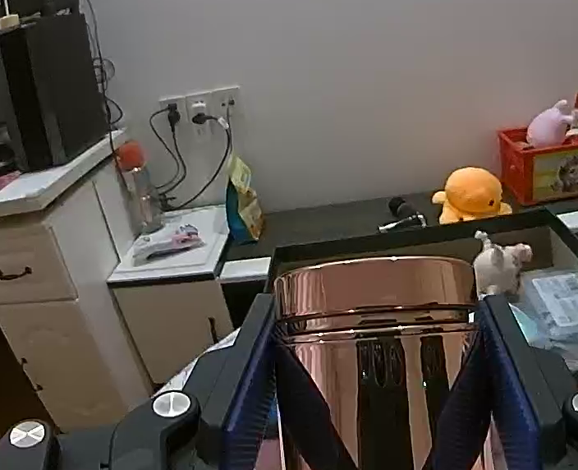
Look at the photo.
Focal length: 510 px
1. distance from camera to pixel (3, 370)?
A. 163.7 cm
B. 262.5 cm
A
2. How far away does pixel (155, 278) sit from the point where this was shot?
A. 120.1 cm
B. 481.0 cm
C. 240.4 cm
A
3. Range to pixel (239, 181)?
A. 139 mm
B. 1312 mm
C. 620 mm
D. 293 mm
B
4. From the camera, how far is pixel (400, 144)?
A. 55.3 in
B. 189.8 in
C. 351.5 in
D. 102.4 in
A
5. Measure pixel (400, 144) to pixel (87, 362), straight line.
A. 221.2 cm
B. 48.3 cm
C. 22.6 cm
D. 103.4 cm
D
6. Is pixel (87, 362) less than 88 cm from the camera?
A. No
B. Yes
A
